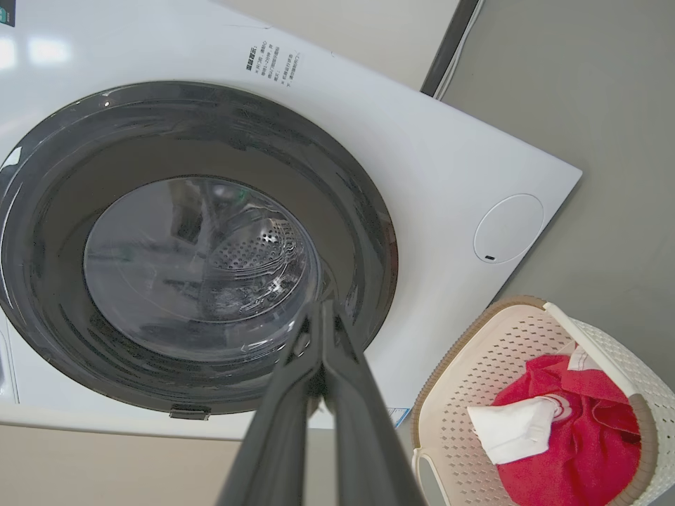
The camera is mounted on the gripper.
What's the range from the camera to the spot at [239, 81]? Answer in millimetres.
326 millimetres
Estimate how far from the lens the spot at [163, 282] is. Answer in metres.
0.48 metres
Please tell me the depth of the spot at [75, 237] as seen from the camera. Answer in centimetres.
37 centimetres
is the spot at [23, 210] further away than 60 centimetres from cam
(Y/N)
N
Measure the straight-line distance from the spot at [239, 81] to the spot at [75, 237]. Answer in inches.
10 inches
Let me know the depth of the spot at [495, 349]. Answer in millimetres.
461 millimetres
